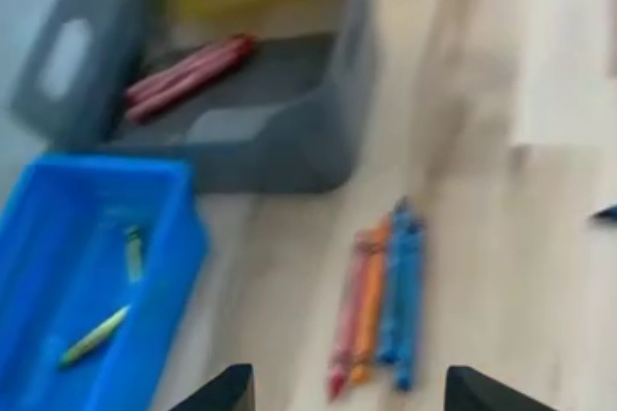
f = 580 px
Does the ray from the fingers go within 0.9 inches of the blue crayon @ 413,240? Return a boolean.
false
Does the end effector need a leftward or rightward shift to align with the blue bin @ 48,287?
left
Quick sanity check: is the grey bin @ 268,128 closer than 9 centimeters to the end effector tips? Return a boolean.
false
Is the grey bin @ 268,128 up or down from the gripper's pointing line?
up
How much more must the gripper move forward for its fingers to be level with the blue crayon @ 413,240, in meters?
0.189 meters
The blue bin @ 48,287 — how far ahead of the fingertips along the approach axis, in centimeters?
23.2 centimeters
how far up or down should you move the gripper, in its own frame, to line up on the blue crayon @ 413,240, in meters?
down by 0.021 meters
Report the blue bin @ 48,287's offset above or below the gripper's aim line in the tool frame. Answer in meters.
down by 0.062 meters
